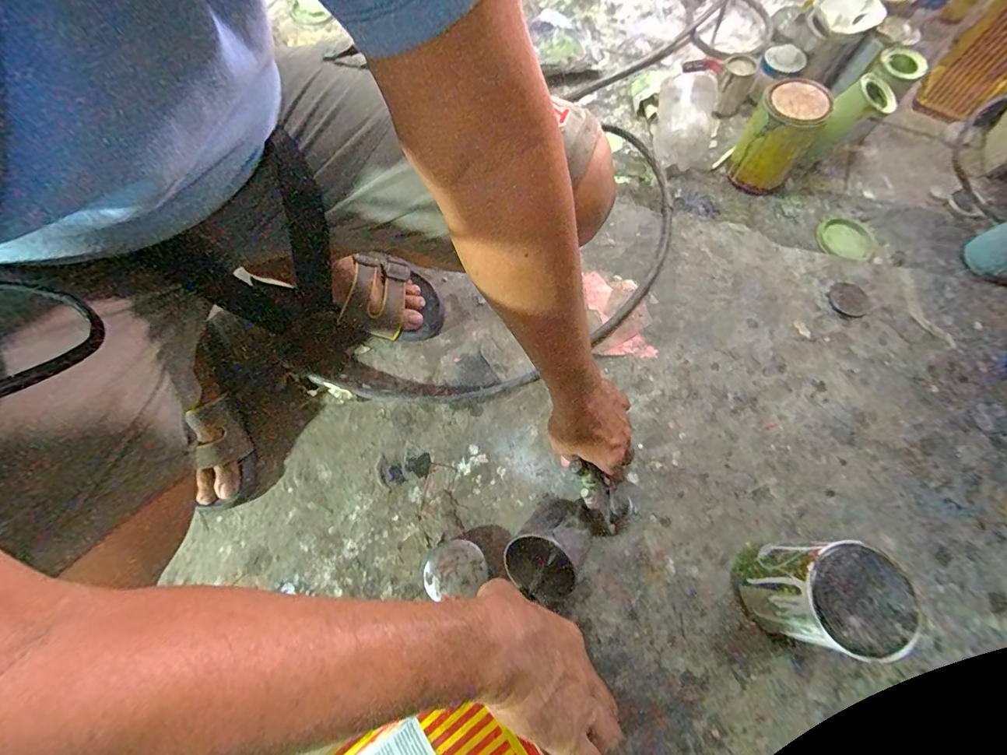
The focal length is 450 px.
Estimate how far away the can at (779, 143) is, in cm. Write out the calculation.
Endpoints: (812, 81), (745, 193)
Real span ~ 21.8 cm
Apparent span = sqrt((812 - 745)**2 + (193 - 81)**2) = 131 px
Depth = focal length * real span / apparent span = 450 * 21.8 / 131 = 74.9 cm
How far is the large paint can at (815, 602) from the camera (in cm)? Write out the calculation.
Endpoints: (733, 563), (923, 621)
Real span ~ 21.2 cm
Apparent span = sqrt((923 - 733)**2 + (621 - 563)**2) = 199 px
Depth = focal length * real span / apparent span = 450 * 21.2 / 199 = 47.9 cm
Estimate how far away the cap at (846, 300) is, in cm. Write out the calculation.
Endpoints: (827, 299), (870, 299)
Real span ~ 6.3 cm
Apparent span = 870 - 827 = 43 px
Depth = focal length * real span / apparent span = 450 * 6.3 / 43 = 65.9 cm
